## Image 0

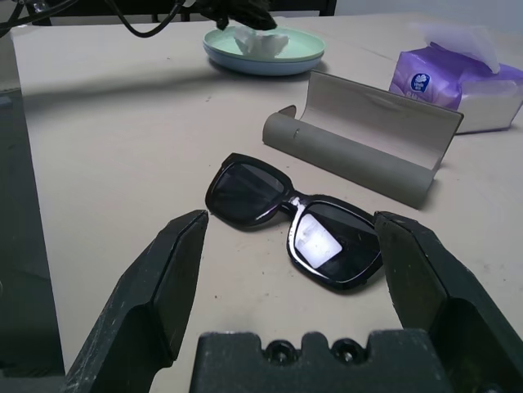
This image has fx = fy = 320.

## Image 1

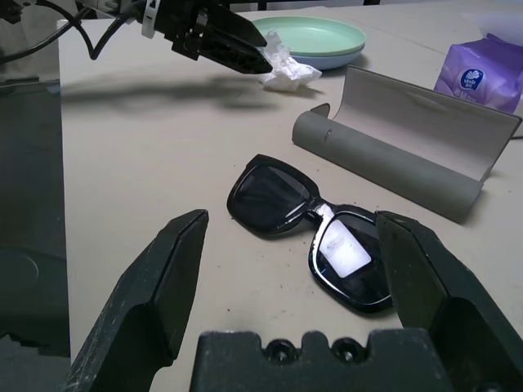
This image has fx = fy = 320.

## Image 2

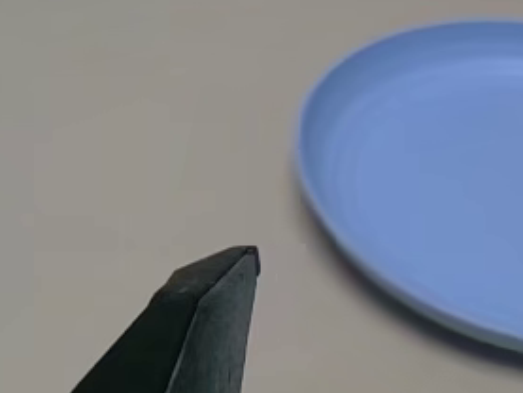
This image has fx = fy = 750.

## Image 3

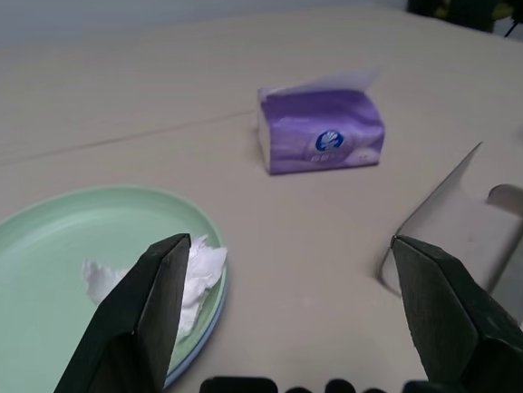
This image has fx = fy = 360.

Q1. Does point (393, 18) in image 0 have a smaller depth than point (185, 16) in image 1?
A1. nope

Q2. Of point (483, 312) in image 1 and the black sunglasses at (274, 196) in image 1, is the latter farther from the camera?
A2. yep

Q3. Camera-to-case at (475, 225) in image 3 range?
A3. around 29.8 cm

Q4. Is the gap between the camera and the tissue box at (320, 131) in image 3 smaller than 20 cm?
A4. nope

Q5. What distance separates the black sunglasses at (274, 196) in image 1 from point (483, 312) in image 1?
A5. around 14.7 cm

